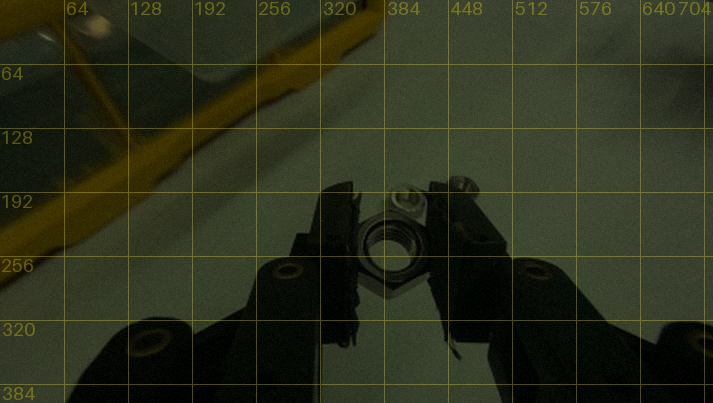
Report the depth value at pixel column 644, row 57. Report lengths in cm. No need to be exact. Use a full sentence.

Along the camera's viewing axis, pixel column 644, row 57 is 34 centimetres out.

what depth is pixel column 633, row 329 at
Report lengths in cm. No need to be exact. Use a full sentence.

Along the camera's viewing axis, pixel column 633, row 329 is 19 centimetres out.

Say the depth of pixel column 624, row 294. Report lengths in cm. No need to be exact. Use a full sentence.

The camera sees pixel column 624, row 294 at a depth of 20 centimetres.

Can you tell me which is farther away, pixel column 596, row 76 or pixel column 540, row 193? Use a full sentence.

Between pixel column 596, row 76 and pixel column 540, row 193, the one lying at greater depth is pixel column 596, row 76.

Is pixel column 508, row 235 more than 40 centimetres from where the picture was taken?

no

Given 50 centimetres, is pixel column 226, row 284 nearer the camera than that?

yes

